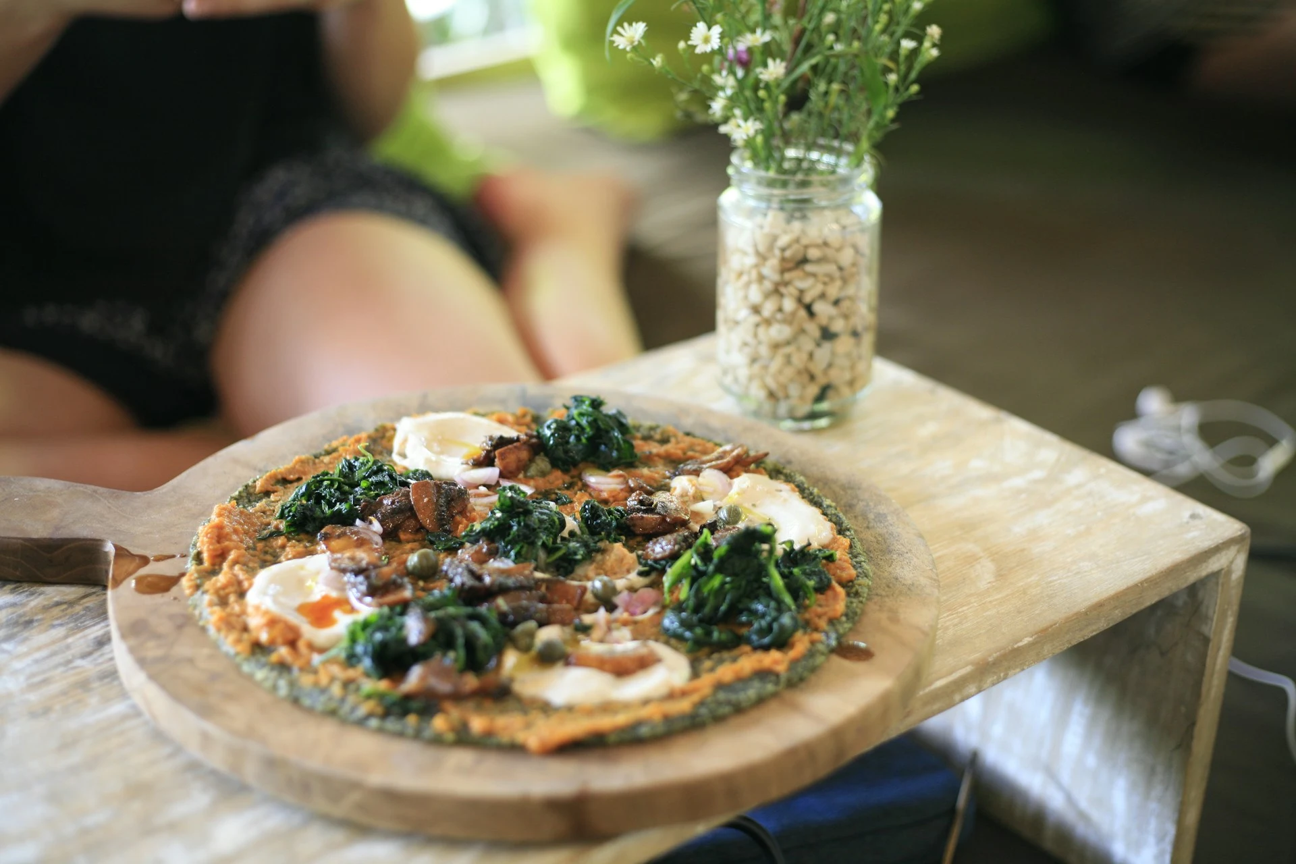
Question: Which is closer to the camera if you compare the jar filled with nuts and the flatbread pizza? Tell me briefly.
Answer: Should be the flatbread pizza.

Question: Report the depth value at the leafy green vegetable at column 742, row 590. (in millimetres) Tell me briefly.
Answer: Depth: 710 mm.

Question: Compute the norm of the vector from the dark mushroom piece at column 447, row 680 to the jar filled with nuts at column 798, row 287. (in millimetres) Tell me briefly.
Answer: Looks like 309 mm.

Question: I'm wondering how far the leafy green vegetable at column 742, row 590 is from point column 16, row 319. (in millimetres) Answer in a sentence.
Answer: The distance is about 585 mm.

